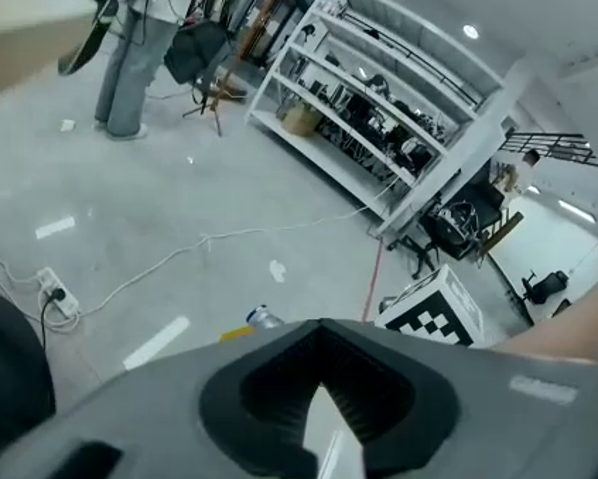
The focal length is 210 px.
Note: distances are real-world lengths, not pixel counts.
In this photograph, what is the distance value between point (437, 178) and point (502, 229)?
3261 millimetres

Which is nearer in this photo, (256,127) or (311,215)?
(311,215)

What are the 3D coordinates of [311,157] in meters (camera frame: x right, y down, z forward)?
(0.123, -0.826, 2.050)

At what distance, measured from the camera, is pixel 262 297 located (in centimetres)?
87.3

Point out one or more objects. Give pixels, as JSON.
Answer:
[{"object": "person", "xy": [159, 3]}]

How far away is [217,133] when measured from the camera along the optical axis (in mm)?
1652

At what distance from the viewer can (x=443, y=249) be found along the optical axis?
1.633 metres

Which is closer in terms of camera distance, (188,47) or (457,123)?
(188,47)

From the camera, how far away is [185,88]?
6.605 ft

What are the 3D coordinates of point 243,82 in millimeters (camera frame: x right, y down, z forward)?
(-889, -2386, 2755)

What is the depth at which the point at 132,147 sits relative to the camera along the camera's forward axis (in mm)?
991

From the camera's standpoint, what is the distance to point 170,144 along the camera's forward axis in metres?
1.205

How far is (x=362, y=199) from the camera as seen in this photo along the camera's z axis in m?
1.978

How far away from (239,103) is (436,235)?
114.24 inches

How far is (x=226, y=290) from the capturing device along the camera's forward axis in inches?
31.75

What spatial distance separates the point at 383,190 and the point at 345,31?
1775mm

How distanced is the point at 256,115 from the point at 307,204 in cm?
131.3

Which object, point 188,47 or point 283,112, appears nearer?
point 188,47
